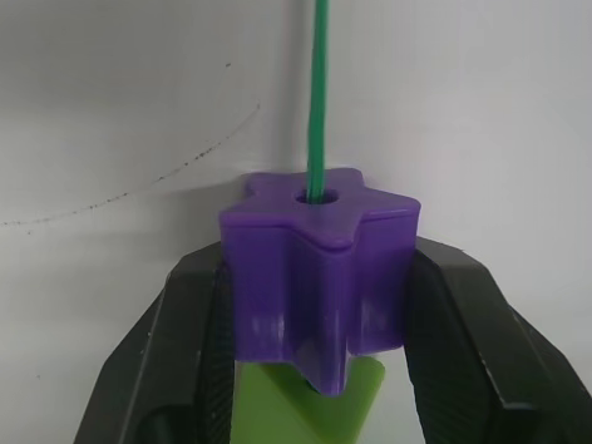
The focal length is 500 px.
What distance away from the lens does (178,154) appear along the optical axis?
0.317 ft

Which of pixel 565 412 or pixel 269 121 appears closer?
pixel 565 412

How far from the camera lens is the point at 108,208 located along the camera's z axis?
0.326 feet

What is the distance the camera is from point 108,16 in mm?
85

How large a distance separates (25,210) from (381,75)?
0.07 meters

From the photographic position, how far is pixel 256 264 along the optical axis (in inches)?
3.23

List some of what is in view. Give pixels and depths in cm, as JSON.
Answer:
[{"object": "purple block", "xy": [319, 271], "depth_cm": 7.5}]

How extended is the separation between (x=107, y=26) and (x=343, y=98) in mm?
45

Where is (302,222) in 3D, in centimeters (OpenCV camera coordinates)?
(0.1, 0.0, 7.9)

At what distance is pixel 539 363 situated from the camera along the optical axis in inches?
2.50

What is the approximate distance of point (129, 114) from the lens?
0.09 metres

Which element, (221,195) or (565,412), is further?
(221,195)

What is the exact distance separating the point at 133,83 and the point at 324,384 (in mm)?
65

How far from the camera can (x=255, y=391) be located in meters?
0.10

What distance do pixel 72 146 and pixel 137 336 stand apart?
0.04 m

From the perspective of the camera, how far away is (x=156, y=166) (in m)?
0.10

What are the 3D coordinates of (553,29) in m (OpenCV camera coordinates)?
(0.050, -0.037, 0.096)
